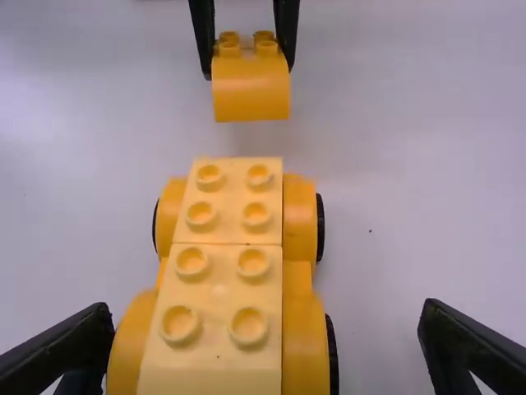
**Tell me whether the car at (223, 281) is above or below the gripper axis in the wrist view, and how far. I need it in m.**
up: 0.018 m

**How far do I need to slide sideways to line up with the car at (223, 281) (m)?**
left: 0.011 m

